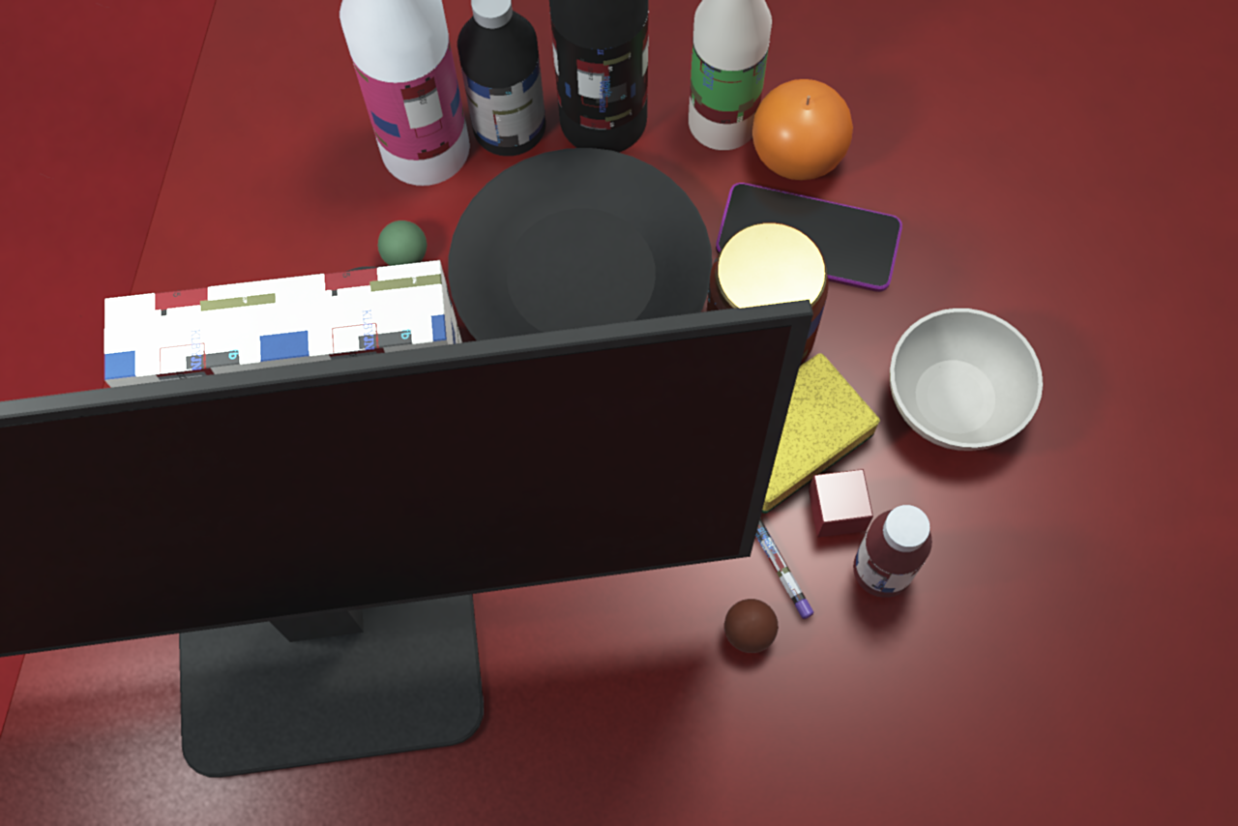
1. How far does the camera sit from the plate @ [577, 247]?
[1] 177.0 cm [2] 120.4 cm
2
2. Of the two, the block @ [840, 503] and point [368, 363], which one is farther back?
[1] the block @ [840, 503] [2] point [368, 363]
1
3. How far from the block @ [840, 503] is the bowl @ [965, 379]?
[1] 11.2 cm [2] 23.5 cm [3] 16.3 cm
3
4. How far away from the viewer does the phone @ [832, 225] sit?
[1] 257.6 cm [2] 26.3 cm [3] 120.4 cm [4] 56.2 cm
3
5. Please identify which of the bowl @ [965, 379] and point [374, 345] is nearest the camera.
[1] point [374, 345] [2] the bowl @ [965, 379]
1
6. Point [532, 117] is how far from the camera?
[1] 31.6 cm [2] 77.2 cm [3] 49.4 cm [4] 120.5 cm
4
